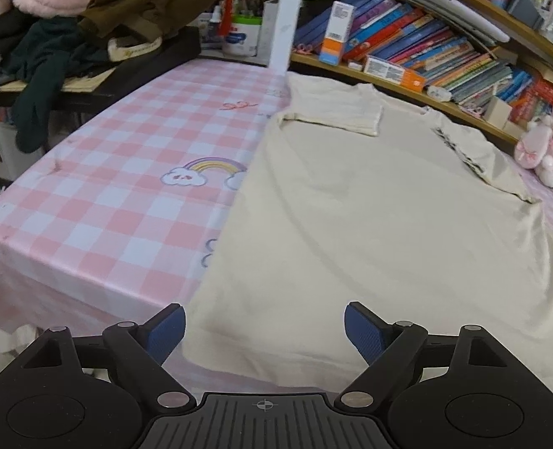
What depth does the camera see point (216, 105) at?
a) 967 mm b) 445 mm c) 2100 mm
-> b)
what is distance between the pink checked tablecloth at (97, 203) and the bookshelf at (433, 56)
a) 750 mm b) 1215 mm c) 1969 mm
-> a)
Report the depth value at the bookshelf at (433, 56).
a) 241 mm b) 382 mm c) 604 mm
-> c)
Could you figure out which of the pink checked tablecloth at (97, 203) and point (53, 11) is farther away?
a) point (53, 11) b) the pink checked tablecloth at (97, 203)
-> a)
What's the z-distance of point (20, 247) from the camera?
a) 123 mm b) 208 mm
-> b)
